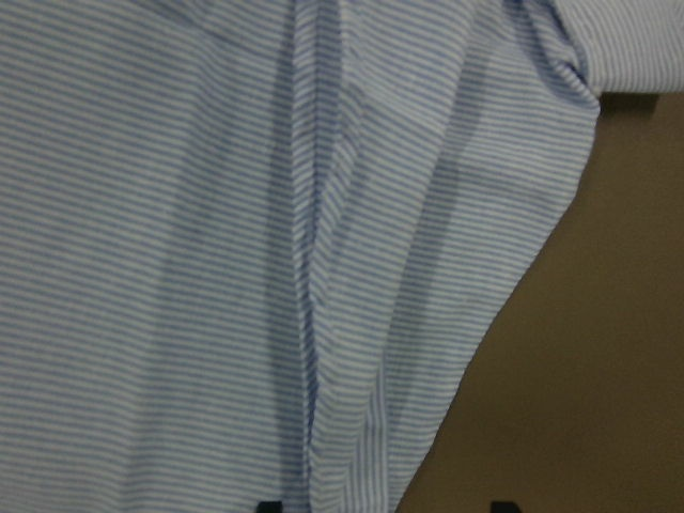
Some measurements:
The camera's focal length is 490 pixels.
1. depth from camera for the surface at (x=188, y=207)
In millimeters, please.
152 mm.
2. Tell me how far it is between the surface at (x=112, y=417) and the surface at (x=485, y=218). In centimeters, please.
13.7 cm.
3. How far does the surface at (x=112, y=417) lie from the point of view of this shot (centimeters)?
14.9 cm.
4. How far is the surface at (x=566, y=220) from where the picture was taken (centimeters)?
18.7 cm.
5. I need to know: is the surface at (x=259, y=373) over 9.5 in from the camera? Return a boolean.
False
